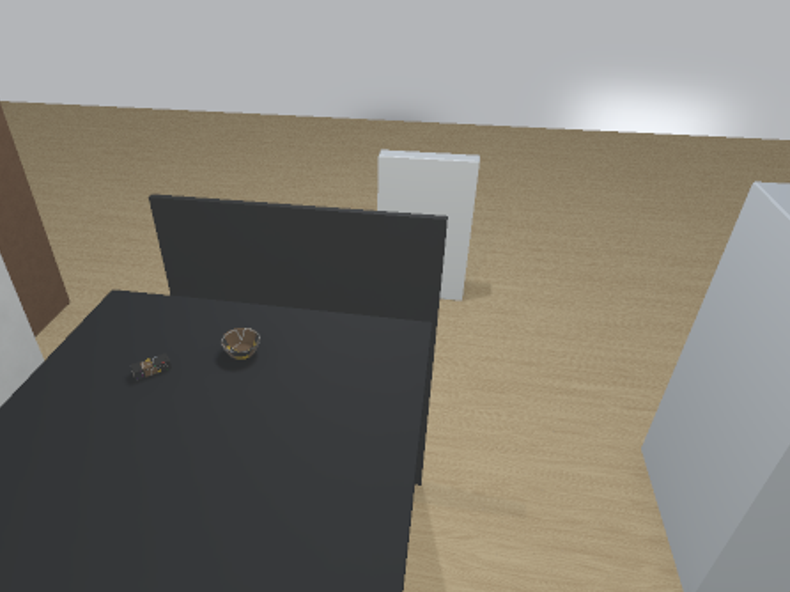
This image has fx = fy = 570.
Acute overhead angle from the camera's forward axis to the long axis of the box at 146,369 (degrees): 54
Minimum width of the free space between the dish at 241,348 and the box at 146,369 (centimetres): 10.1
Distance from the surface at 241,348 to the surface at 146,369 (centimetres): 18.8
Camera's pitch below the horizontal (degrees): 34
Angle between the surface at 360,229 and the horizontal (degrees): 90
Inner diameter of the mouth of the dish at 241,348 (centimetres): 7.5
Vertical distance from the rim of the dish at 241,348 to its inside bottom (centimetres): 2.6
